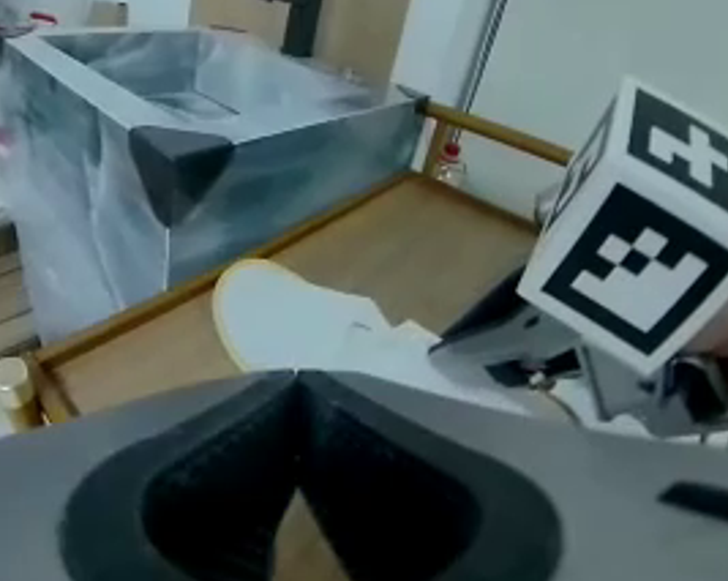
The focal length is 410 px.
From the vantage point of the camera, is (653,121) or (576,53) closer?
(653,121)

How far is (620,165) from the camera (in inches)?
4.81

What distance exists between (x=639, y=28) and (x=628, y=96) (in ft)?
2.365

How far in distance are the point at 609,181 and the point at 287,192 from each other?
347 mm

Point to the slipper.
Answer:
(298,323)

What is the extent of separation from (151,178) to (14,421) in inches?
8.00

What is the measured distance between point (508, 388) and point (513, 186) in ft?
2.281

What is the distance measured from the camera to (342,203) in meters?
0.560

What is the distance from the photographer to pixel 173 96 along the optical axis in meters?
0.688

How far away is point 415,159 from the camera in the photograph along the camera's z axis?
73.6 cm

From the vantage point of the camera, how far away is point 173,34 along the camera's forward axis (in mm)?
616

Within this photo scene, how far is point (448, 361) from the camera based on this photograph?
0.273 meters

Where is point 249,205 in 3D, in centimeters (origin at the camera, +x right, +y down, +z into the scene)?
(-10.9, -7.9, 37.9)

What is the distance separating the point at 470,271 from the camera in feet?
1.780

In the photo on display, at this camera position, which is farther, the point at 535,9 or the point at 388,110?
the point at 535,9

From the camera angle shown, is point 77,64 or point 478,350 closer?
point 478,350

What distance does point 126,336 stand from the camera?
0.312 meters

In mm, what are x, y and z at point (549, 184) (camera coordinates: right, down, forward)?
(389, -201, 818)
